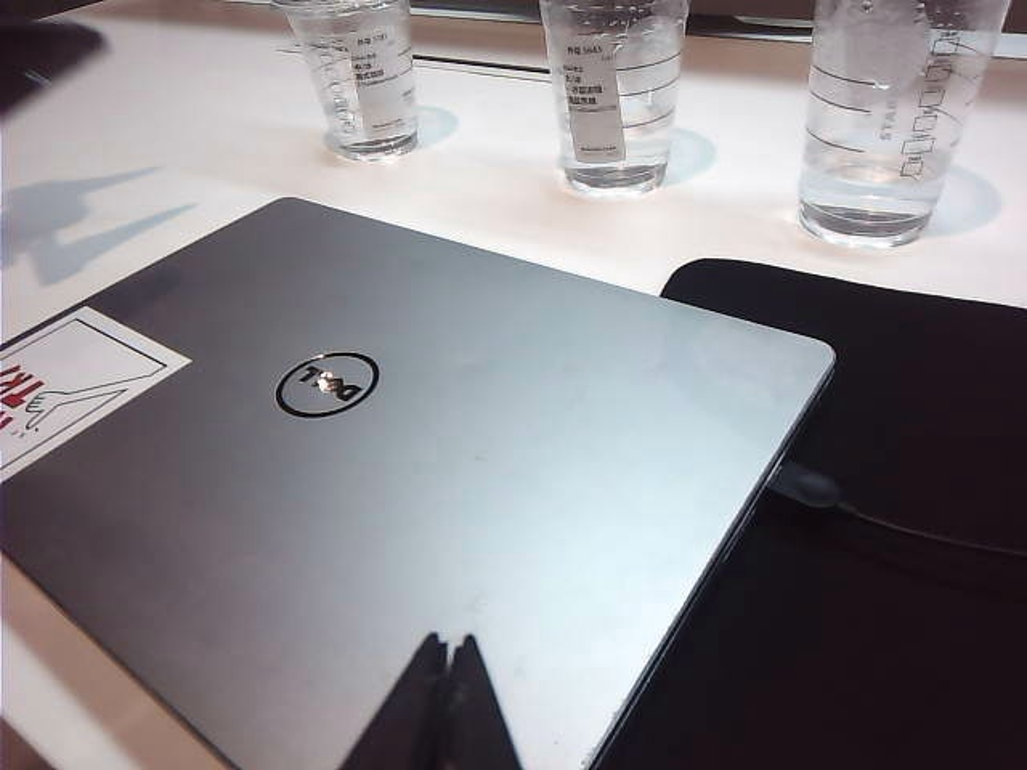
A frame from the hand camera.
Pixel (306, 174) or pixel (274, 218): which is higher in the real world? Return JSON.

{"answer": "pixel (274, 218)"}

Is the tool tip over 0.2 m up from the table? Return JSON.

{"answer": false}

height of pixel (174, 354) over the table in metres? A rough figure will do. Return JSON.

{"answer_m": 0.02}

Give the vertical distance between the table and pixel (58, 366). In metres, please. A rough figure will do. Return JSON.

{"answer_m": 0.02}

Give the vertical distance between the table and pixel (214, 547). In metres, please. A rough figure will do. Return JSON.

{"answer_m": 0.02}

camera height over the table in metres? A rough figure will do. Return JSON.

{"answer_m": 0.19}

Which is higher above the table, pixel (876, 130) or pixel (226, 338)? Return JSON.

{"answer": "pixel (876, 130)"}

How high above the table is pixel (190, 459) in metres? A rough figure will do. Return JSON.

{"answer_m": 0.02}

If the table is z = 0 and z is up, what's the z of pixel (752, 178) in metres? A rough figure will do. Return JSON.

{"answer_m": 0.00}

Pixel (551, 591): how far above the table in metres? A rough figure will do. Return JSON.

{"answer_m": 0.02}

